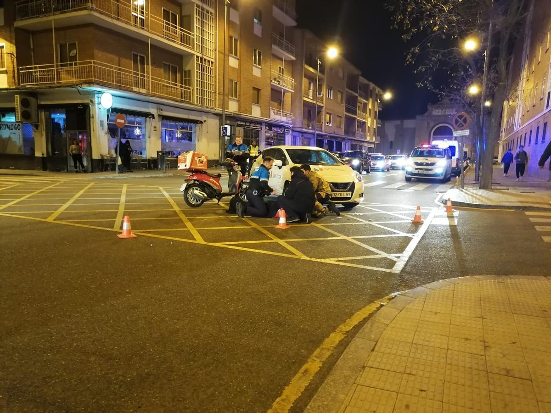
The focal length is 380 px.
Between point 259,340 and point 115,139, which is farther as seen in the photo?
point 115,139

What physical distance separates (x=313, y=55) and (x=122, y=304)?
45.3 metres

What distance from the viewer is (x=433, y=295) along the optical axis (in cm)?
435

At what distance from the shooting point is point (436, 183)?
70.5 ft

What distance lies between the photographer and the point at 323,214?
1002 cm

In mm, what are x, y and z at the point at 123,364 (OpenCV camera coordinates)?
(-1198, 1245, 3012)

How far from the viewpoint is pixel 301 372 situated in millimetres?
2939

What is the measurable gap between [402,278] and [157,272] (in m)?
3.34

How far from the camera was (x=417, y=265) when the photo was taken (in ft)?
18.9

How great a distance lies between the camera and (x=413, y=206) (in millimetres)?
12203

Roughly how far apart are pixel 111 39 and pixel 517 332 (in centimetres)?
2460

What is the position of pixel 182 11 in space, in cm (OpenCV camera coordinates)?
(-654, -1364, 2669)

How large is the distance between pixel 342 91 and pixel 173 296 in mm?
53704

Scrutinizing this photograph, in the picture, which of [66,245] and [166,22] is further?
[166,22]

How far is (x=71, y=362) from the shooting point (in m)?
3.01

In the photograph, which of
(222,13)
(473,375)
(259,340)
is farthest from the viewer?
(222,13)

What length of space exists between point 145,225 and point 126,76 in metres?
17.9

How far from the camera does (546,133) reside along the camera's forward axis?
1969 cm

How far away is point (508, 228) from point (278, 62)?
33.3 metres

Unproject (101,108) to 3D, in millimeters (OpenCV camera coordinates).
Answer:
(-9844, -5512, 21547)

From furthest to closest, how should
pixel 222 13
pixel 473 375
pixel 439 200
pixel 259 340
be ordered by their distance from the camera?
1. pixel 222 13
2. pixel 439 200
3. pixel 259 340
4. pixel 473 375

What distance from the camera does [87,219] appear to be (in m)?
8.70
